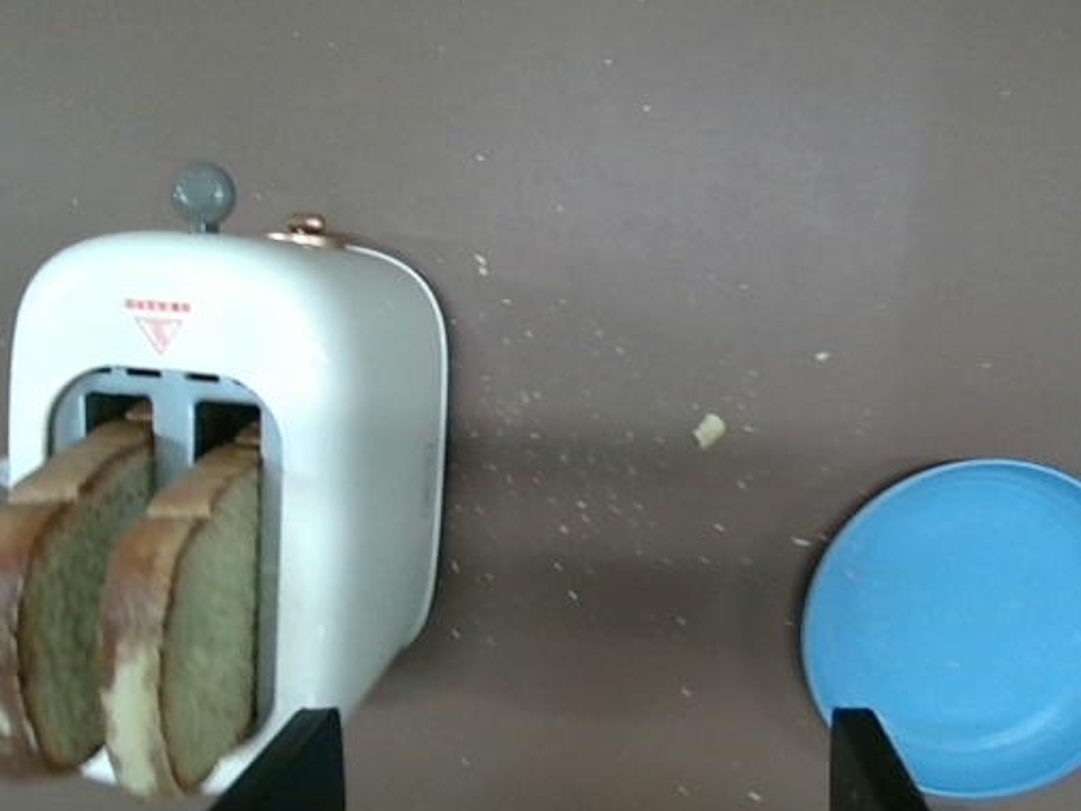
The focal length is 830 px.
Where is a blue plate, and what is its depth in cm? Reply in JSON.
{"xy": [983, 606], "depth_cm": 47.5}
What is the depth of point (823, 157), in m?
0.447
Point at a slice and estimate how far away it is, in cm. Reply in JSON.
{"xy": [178, 604], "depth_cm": 25.3}
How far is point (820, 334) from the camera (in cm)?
46.0
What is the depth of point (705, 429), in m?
0.467
